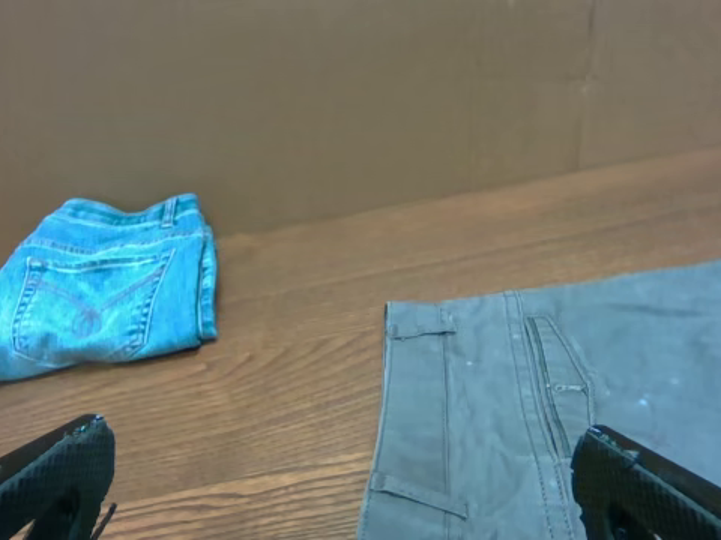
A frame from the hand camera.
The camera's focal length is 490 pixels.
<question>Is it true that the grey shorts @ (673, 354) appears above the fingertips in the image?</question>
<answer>yes</answer>
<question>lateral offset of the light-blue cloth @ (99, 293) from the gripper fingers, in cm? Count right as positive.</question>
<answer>-23.1</answer>
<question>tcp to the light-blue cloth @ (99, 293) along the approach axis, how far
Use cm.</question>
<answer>32.5</answer>
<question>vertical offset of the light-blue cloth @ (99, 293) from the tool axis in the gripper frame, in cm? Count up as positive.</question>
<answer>-14.5</answer>
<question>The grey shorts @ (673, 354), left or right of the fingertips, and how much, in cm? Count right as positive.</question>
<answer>22.5</answer>
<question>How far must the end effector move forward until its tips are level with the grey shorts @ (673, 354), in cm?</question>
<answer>20.5</answer>
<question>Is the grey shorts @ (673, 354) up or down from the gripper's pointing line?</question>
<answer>down</answer>
